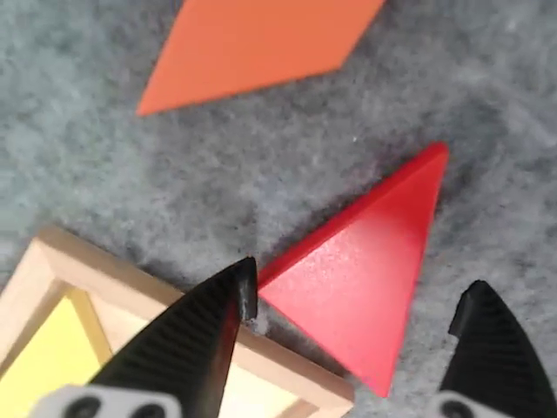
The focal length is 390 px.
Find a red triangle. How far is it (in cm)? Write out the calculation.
Pixel: (366, 273)
Edge pixels: (299, 241), (420, 272)
Size in pixels = sqrt((420 - 299)^2 + (272 - 241)^2) = 125 px
True size ≈ 3.7 cm
Distance from the camera = focal length * true size / size in pixels = 390 * 3.7 / 125 = 11.5 cm
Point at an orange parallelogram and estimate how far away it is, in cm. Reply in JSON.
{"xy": [262, 39], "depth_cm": 8.7}
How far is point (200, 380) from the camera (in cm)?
8.2
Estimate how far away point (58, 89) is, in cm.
10.4
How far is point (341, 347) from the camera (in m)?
0.14
